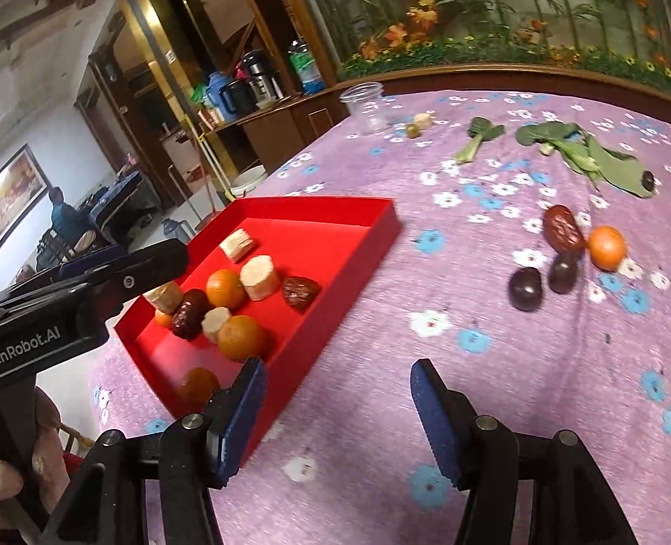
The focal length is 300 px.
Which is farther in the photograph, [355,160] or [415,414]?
[355,160]

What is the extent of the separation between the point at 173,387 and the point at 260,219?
237 mm

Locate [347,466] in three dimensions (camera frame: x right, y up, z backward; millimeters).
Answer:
(6, -105, -136)

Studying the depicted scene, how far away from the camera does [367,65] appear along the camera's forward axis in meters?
1.179

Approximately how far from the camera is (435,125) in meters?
0.431

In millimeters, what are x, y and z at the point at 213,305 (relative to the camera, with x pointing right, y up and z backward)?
(-118, -31, -268)

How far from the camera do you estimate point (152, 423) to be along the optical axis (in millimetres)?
192

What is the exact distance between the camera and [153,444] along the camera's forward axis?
0.209 ft

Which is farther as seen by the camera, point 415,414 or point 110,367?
point 110,367

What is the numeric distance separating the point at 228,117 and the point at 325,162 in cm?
152.7

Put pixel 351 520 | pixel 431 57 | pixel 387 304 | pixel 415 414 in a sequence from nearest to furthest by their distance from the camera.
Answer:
1. pixel 351 520
2. pixel 415 414
3. pixel 387 304
4. pixel 431 57

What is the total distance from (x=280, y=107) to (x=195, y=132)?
86.2cm

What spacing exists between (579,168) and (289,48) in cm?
152.4

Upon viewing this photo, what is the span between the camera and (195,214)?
9.115 feet

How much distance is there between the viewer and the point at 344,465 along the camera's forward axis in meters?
0.136

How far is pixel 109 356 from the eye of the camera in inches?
10.88

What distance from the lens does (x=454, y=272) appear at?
0.209 metres

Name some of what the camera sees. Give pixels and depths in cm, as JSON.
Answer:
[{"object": "red date", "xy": [563, 229], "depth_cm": 17.1}, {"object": "red tray", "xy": [365, 238], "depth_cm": 21.8}]
